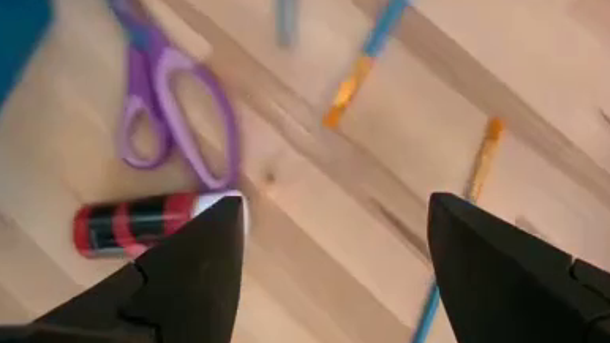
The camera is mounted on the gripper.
**Should the jaws be shifted right to match up with the brush at (425,320)? Yes or no?**
yes

**The dark red paint bottle at (146,223) sits on which side of the fingers, left or right?**
Relative to the gripper, the dark red paint bottle at (146,223) is on the left.

**How much distance separates the camera from the brush at (425,320)?**
In camera coordinates, the brush at (425,320) has a depth of 28.2 centimetres.

**gripper cam: up or down to line up with the dark red paint bottle at (146,223)?**
In the gripper's camera frame, the direction toward the dark red paint bottle at (146,223) is down.

**In gripper-forward terms, how far away is the dark red paint bottle at (146,223) from the tips?**
Along the gripper's pointing direction, the dark red paint bottle at (146,223) lies ahead of the fingertips by 15.1 centimetres.

